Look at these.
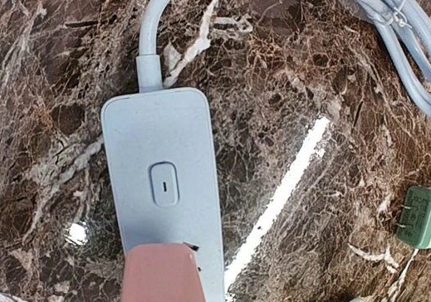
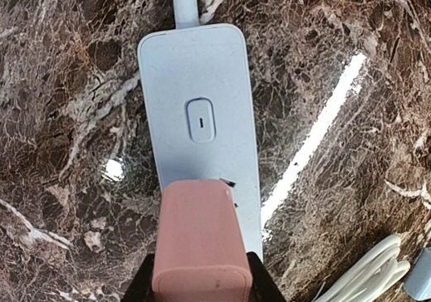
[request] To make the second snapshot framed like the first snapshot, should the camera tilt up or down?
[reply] up
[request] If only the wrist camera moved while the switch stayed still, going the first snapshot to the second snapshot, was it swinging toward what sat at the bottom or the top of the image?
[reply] the bottom
